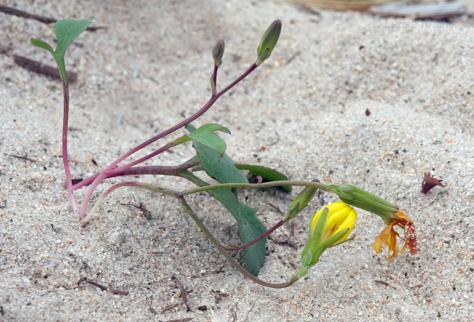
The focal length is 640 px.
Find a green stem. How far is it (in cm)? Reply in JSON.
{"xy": [257, 186], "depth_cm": 12.4}
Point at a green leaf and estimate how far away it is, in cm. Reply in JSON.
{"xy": [233, 202], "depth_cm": 13.3}
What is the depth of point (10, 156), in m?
0.144
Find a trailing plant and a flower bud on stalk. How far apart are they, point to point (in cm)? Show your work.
Trailing plant: at (233, 179), depth ≈ 13.3 cm
Flower bud on stalk: at (385, 215), depth ≈ 12.3 cm
Difference across the image ≈ 3.0 cm
Depth difference = 13.3 - 12.3 = 1.0 cm
Total distance = √(difference across the image² + depth difference²) = √(3.0² + 1.0²) = 3.2 cm
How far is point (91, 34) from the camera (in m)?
0.197
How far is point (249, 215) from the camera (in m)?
0.138
